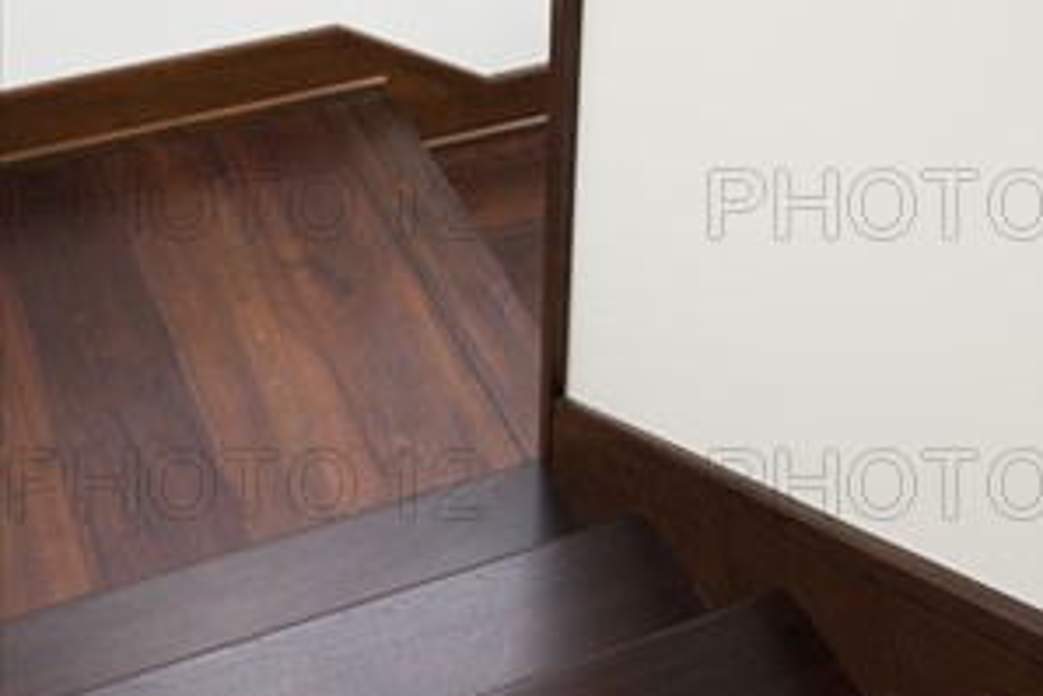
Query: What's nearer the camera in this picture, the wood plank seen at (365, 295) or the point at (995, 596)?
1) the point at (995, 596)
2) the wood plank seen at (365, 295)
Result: 1) the point at (995, 596)
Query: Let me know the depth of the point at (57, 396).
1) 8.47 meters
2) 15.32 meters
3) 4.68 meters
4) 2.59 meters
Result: 3) 4.68 meters
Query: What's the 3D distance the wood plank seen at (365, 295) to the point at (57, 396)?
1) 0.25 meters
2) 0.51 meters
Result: 2) 0.51 meters
